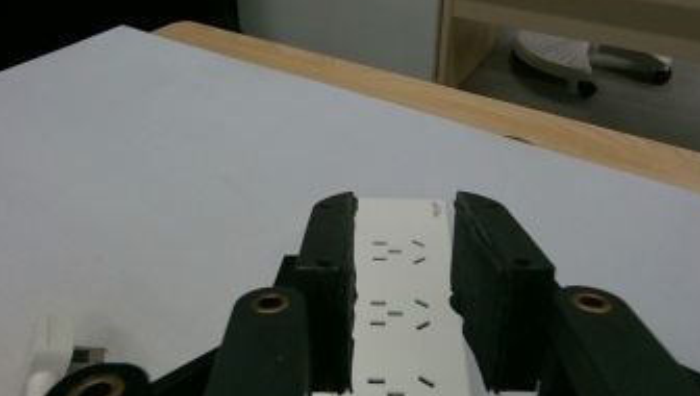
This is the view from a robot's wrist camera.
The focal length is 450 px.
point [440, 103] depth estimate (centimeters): 48.8
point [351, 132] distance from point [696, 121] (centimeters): 168.5
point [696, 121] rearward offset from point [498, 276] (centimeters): 147.5
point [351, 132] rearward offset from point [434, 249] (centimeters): 14.5
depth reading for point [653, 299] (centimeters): 26.5
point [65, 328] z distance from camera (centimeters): 23.3
